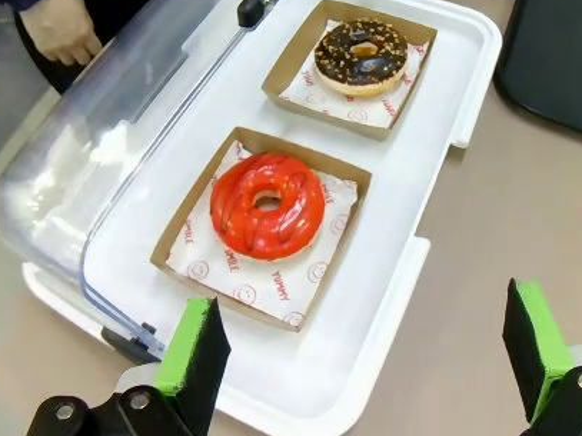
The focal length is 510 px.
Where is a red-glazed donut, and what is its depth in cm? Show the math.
Pixel: (262, 235)
Edges: (210, 207), (323, 207)
Apparent size = 323 − 210 = 113 px
True size ≈ 9.1 cm
Depth = focal length × true size ÷ apparent size = 510 × 9.1 ÷ 113 = 41.1 cm
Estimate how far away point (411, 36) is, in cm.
53.1
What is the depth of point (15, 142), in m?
1.699
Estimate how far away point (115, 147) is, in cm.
32.2
